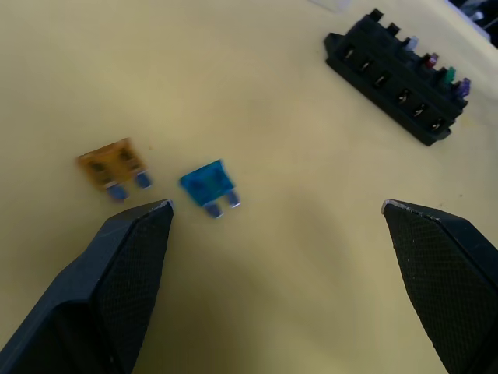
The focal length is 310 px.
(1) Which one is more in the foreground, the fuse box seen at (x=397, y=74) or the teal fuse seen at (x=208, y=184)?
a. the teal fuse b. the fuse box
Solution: a
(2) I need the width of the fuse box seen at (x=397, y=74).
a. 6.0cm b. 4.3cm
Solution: b
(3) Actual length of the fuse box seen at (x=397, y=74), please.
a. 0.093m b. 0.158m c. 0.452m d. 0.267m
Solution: a
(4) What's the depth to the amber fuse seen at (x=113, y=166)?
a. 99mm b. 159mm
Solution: a
